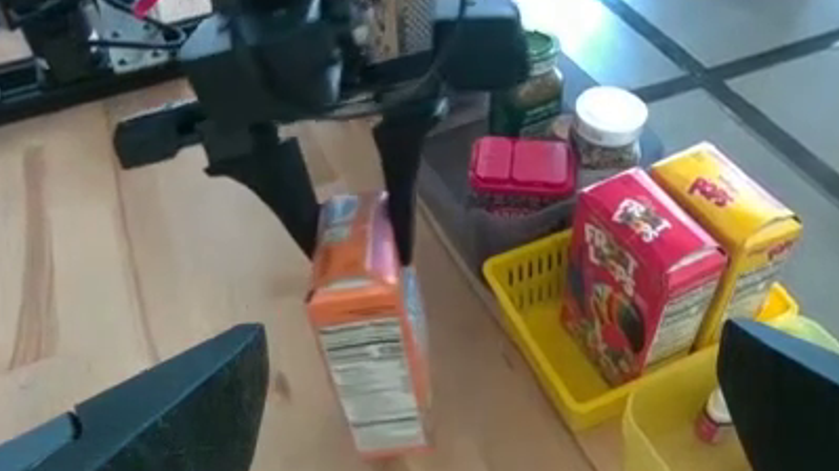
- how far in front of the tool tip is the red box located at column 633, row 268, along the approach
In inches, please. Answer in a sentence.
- Counting only the direction the gripper points, the red box located at column 633, row 268 is ahead of the jaw tips by 8.8 inches.
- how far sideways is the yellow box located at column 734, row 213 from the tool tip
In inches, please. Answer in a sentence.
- The left-right offset of the yellow box located at column 734, row 213 with respect to the end effector is 5.3 inches to the right.
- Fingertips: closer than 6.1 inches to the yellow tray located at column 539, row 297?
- no
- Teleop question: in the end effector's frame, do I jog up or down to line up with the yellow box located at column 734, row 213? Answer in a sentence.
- In the gripper's frame, pointing straight at the yellow box located at column 734, row 213 requires the gripper to move down.
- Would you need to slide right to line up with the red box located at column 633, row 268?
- yes
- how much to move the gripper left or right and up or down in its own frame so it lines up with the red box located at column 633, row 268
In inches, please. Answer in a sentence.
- To center the red box located at column 633, row 268 on the tool axis, the gripper moves 3.3 inches to the right and 3.1 inches down.
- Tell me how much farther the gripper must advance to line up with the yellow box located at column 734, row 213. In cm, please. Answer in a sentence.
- Only counting the approach direction, the yellow box located at column 734, row 213 is forward of the fingertip plane by 23.2 centimeters.
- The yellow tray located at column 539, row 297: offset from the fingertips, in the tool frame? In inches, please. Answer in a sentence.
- The hand-frame displacement from the fingertips to the yellow tray located at column 539, row 297 is 2.0 inches to the right, 5.4 inches down and 12.4 inches forward.
